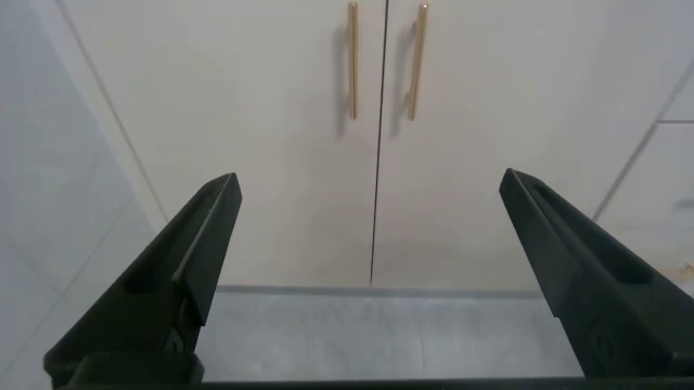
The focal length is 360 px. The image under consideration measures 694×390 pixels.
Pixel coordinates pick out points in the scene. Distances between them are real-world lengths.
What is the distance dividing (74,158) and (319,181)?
326 millimetres

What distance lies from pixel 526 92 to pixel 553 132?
3.27 inches

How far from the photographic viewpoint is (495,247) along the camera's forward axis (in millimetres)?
670

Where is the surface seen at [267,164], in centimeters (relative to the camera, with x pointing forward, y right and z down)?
(53.7, -11.6, -5.2)

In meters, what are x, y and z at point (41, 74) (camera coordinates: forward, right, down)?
(0.403, -0.344, -0.142)

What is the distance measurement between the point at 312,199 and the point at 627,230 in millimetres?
561

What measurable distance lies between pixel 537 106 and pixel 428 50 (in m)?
0.170

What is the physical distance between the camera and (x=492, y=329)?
2.609 feet

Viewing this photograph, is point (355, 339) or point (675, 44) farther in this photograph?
point (355, 339)

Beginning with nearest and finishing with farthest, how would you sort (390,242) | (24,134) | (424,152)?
(24,134) → (424,152) → (390,242)

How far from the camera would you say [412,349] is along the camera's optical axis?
76.9 centimetres

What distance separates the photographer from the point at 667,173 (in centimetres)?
53.5

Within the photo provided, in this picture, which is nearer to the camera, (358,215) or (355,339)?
(358,215)

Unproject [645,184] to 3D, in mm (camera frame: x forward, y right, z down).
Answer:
(551, 476, -22)

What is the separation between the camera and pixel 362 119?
0.483 meters

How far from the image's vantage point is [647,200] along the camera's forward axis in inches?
22.62

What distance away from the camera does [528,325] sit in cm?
80.0

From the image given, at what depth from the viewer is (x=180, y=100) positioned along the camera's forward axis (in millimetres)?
465

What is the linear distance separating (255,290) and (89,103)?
54.4cm

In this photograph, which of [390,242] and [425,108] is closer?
[425,108]

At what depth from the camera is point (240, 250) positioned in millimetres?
682

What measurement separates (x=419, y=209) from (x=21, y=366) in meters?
0.547

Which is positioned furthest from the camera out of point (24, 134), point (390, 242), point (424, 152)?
point (390, 242)
